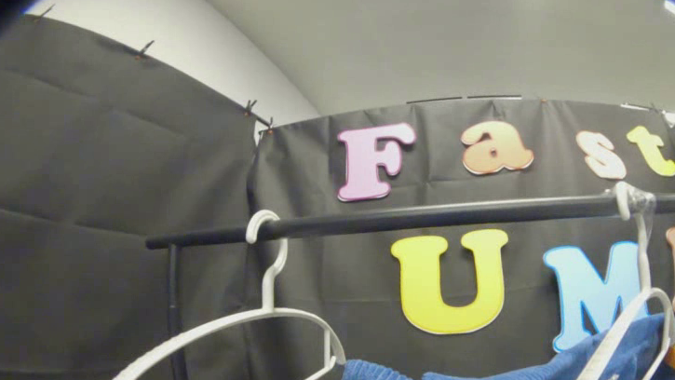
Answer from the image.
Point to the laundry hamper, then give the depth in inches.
I'd need a view that shows the laundry hamper, and this one doesn't.

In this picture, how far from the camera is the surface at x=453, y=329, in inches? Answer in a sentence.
It's 25.1 inches away.

